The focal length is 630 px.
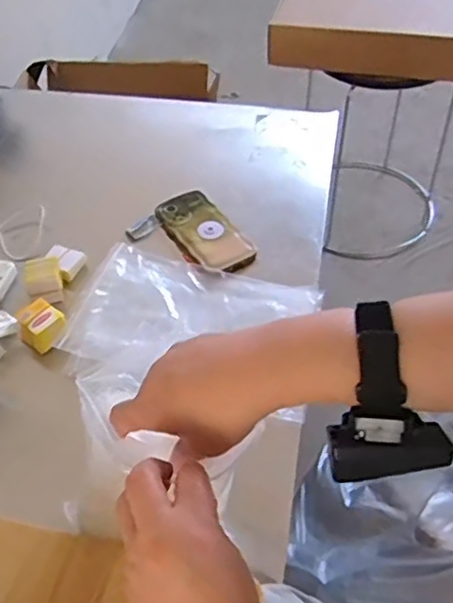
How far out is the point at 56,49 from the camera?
1860 mm

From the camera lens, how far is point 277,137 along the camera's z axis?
1084 mm

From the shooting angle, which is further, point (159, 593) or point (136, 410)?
point (136, 410)

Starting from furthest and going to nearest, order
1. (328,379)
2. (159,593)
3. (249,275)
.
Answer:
(249,275) → (328,379) → (159,593)

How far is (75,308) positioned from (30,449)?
17.8 cm

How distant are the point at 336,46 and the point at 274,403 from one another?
0.988 meters

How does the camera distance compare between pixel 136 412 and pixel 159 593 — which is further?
pixel 136 412

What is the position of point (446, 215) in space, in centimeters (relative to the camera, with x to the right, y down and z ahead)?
(53.3, -21.4, 161.0)

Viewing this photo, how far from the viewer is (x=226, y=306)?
0.817m

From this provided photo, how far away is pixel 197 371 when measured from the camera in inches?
16.17

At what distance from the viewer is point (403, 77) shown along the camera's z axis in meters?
1.228

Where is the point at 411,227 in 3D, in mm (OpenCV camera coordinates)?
(454, -187, 1633)

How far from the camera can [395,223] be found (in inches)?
64.32

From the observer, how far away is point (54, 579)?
553 mm

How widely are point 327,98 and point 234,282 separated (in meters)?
1.199

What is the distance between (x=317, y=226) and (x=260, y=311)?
17.8cm

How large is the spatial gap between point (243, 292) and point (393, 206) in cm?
95.1

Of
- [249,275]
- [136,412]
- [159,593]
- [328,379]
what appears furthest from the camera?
[249,275]

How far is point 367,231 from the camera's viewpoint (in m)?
1.604

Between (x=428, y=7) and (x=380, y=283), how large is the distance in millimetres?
583

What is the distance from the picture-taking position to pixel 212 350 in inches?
16.44

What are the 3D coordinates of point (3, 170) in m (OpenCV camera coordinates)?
(-0.425, -0.250, 1.157)
